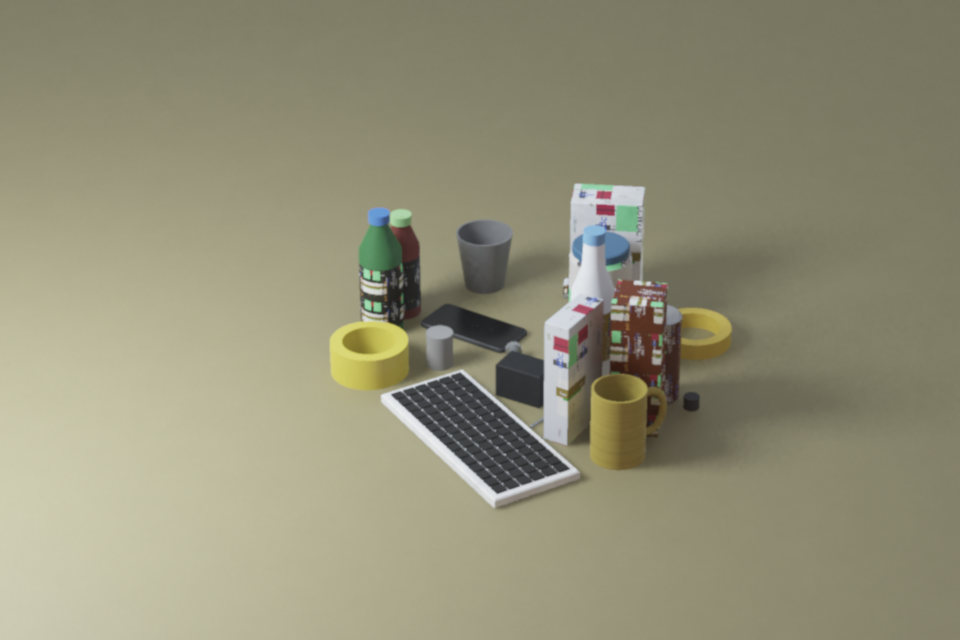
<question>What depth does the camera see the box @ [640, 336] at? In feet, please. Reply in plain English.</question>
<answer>Along the camera's viewing axis, the box @ [640, 336] is 10.3ft out.</answer>
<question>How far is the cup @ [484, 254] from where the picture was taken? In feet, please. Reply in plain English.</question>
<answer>The cup @ [484, 254] appears at a camera distance of 11.5ft.</answer>
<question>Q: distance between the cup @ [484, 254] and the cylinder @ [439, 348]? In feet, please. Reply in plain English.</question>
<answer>Straight-line distance, the cup @ [484, 254] to the cylinder @ [439, 348]: 0.7ft.</answer>
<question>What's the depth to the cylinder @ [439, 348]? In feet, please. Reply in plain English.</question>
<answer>From where the picture was taken, the cylinder @ [439, 348] is about 11.0ft away.</answer>
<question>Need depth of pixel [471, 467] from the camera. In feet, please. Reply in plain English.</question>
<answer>Measured from the camera, pixel [471, 467] is 10.2ft away.</answer>
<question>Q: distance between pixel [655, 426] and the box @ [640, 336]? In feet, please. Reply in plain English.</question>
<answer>A straight line from pixel [655, 426] to the box @ [640, 336] would be 0.4ft long.</answer>
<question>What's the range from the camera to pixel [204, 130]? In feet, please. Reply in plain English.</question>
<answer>In this image, the depth of pixel [204, 130] is roughly 13.3ft.</answer>
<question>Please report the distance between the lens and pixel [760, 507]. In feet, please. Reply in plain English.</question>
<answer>Pixel [760, 507] appears at a camera distance of 10.0ft.</answer>
